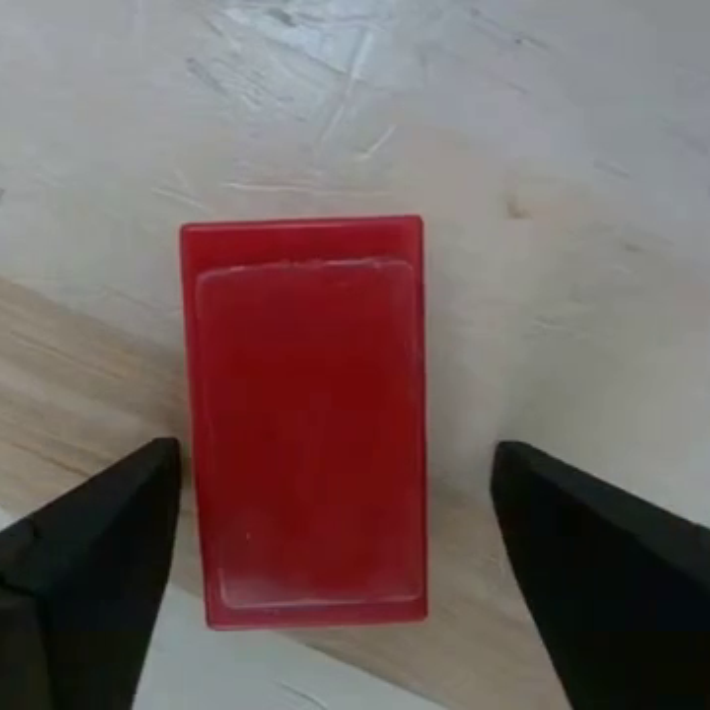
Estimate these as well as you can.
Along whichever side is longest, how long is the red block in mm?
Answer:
56
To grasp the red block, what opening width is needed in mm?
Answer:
31
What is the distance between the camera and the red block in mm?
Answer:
85
